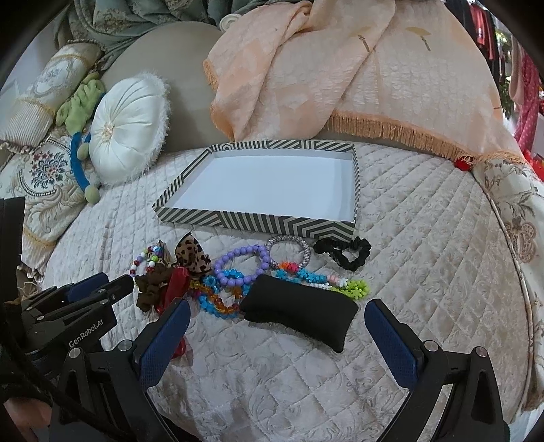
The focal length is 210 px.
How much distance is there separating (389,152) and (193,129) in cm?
57.2

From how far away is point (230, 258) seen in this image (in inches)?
10.60

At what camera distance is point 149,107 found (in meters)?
0.428

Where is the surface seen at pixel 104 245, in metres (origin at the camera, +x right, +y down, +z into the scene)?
(-0.354, 0.010, 0.337)

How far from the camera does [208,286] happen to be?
0.758ft

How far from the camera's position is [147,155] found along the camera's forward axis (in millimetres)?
483

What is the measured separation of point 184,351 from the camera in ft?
0.633

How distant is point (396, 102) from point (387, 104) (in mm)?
26

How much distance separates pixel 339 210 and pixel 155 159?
532 millimetres

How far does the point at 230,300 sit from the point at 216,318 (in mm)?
28

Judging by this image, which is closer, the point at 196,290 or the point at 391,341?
the point at 391,341

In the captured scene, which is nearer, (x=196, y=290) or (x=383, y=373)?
(x=383, y=373)

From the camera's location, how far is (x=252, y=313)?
19.5cm

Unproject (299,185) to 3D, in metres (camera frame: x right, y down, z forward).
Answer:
(0.044, -0.095, 0.349)

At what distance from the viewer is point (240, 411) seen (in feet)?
0.486

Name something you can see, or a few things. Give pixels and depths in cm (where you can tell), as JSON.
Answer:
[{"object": "striped tray", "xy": [258, 224], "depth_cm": 27.3}, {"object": "brown scrunchie", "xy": [151, 285], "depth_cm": 22.1}, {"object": "black scrunchie", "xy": [343, 251]}, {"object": "leopard bow", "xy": [193, 258], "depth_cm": 23.3}, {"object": "round white pillow", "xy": [127, 131], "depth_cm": 43.3}, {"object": "black cushion", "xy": [299, 311], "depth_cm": 18.1}]

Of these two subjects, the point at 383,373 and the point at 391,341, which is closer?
the point at 391,341

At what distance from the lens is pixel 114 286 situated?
144mm
